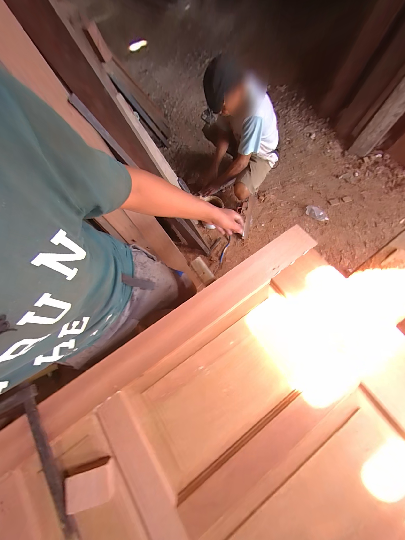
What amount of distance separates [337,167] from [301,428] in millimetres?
1999

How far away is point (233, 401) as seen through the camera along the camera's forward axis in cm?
49.3

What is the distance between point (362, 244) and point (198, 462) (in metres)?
1.671

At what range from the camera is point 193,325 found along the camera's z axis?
55.6 cm

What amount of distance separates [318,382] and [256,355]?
7.14 inches

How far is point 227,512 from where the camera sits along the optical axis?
426 millimetres

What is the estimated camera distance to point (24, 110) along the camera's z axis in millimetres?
150

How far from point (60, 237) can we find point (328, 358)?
2.257 feet

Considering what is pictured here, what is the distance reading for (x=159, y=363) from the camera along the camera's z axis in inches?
20.82

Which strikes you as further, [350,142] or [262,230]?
[350,142]

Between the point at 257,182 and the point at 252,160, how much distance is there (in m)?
0.162

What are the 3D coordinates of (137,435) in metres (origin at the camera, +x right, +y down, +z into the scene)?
(-0.164, 0.420, 0.481)

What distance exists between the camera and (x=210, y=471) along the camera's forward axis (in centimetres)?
45.2

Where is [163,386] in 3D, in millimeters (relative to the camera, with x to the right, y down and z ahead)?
(-107, 315, 514)

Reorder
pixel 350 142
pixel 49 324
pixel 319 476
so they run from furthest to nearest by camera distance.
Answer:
pixel 350 142 > pixel 319 476 > pixel 49 324

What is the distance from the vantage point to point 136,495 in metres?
0.445

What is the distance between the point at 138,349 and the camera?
0.534 meters

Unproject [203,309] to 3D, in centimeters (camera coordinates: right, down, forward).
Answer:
(0.4, 11.8, 56.5)

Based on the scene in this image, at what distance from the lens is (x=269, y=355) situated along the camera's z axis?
1.765 ft

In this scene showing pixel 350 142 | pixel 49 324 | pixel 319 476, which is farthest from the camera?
pixel 350 142

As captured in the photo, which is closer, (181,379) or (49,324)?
(49,324)

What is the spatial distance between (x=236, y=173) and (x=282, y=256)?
96.5 cm

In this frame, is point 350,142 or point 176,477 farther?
point 350,142
